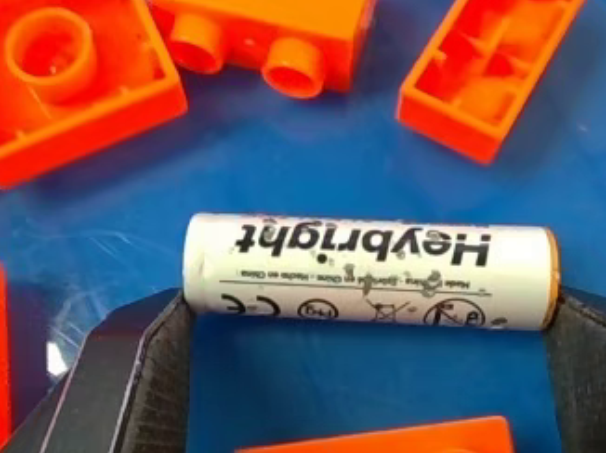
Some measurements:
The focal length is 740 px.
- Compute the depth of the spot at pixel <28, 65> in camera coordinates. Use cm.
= 10.8
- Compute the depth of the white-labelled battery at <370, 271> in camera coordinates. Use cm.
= 9.9
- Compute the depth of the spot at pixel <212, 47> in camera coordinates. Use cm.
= 11.0
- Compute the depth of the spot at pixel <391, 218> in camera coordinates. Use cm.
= 11.3
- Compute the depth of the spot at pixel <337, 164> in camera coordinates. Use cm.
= 11.6
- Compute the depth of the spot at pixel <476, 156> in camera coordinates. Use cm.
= 11.1
